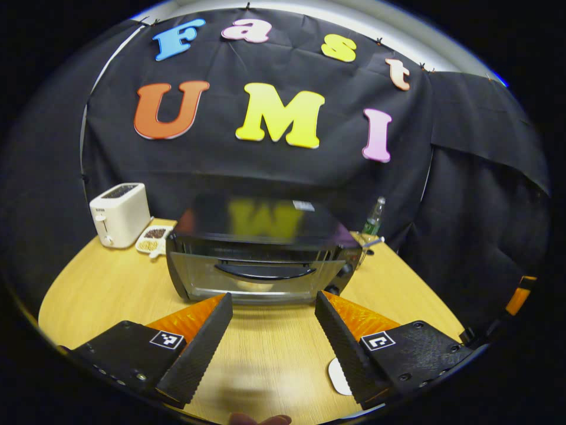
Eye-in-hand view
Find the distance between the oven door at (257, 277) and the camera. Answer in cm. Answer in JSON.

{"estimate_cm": 24.0}

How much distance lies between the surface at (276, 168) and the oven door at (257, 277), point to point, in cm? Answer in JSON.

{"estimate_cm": 52.3}

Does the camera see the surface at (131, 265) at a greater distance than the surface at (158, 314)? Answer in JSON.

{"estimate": true}

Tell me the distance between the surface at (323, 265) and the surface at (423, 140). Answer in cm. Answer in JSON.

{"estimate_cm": 93.6}

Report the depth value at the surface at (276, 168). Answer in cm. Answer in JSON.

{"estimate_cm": 67.9}

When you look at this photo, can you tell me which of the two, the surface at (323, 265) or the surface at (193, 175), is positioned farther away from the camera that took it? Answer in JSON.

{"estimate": "surface at (193, 175)"}

